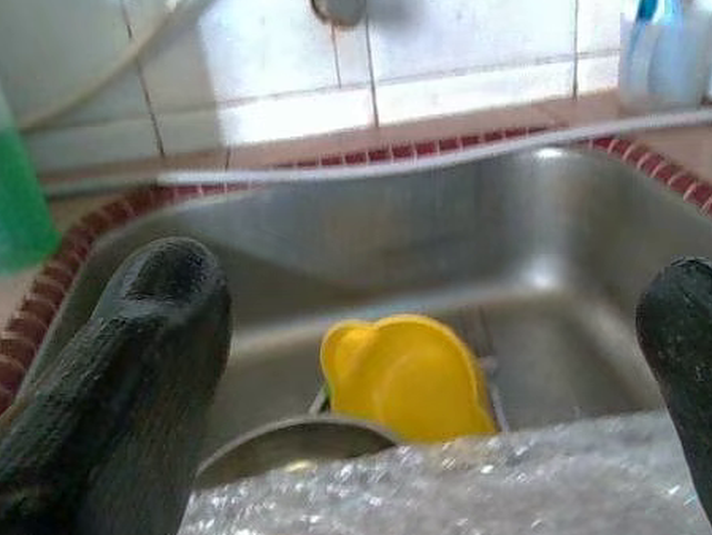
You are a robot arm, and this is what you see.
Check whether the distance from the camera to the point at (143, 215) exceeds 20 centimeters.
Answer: yes
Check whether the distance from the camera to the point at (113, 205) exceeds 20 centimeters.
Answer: yes
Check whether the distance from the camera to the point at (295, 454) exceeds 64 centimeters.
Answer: no
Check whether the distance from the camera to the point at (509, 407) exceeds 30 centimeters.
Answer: yes
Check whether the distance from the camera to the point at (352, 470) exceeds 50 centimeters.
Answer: no
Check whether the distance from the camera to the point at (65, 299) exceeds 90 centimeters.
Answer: no
